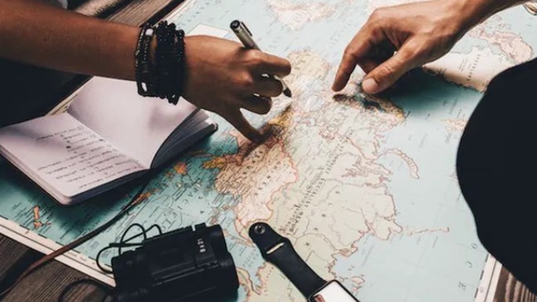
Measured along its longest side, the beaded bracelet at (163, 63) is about 8 cm.
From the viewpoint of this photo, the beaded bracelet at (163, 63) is 77 cm away.
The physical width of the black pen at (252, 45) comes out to 1 cm.
